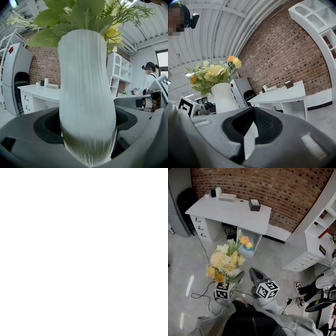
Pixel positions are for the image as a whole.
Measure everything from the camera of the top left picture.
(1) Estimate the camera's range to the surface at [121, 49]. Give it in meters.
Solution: Roughly 1.483 meters
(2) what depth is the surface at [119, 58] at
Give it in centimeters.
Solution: Roughly 111.4 centimeters
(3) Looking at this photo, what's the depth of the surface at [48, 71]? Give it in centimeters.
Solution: Roughly 112.1 centimeters
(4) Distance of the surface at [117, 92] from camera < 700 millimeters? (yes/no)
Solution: No
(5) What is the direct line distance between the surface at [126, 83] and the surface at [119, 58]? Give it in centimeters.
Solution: Roughly 104.3 centimeters
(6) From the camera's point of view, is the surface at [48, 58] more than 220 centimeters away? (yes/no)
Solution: No
